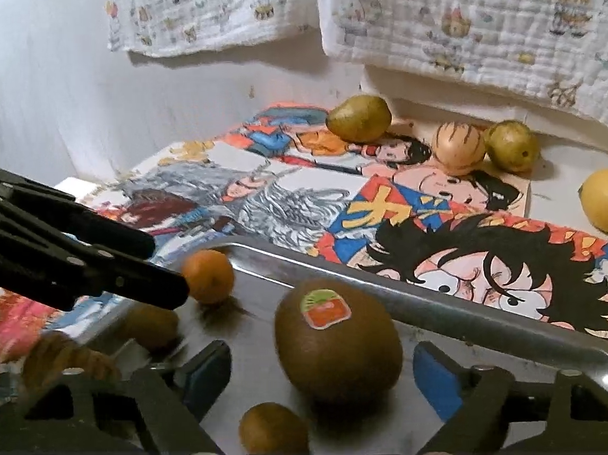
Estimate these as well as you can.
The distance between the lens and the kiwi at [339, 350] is 15.8 cm.
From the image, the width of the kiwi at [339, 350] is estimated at 5.5 cm.
